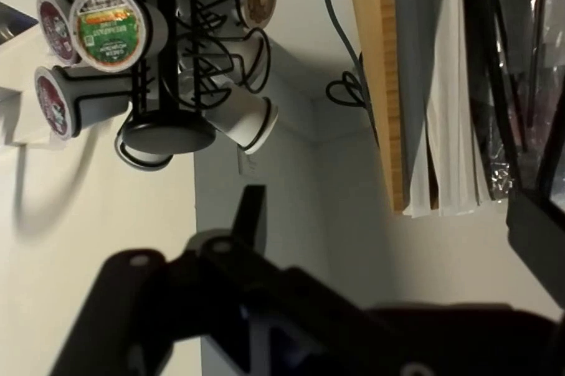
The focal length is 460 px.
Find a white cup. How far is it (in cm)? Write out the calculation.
Position in the image: (84, 94)
Edges: (39, 103), (128, 103)
Size in the image = 128 - 39 = 89 px
Real size: about 6.2 cm
Distance from the camera = focal length * real size / size in the image = 460 * 6.2 / 89 = 32.0 cm
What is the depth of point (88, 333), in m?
0.084
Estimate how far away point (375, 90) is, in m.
0.316
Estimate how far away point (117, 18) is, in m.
0.286
